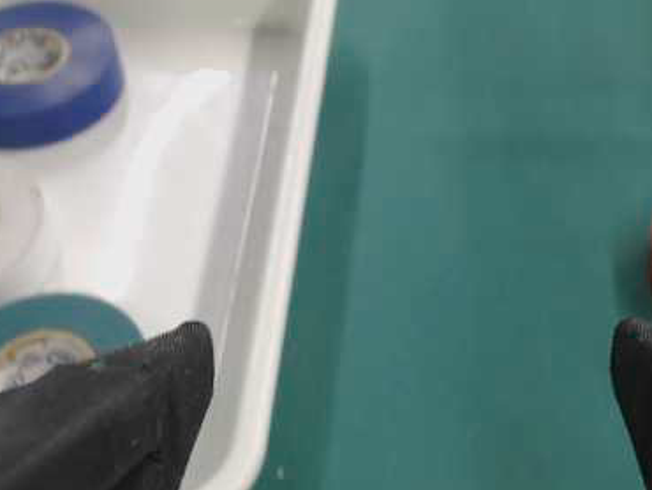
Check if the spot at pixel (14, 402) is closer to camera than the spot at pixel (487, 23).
Yes
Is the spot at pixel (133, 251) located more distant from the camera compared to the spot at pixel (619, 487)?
Yes
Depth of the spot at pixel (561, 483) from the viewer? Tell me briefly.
Seen from the camera, the spot at pixel (561, 483) lies at a depth of 35.5 centimetres.
